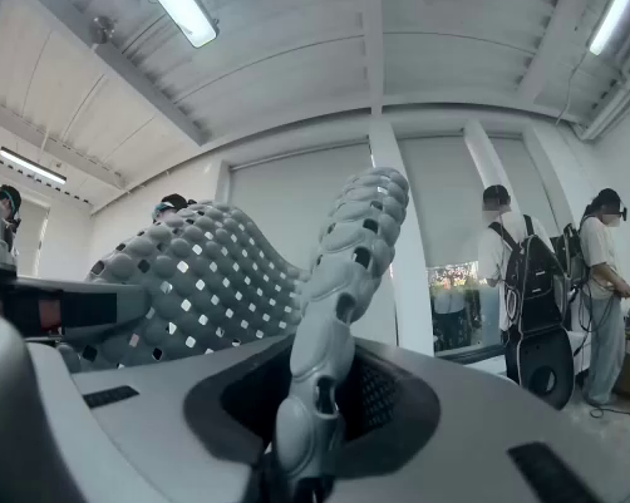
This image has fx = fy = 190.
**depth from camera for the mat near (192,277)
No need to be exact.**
about 17 cm

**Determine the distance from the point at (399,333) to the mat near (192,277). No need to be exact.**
about 135 cm

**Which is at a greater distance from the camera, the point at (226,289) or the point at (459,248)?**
the point at (459,248)

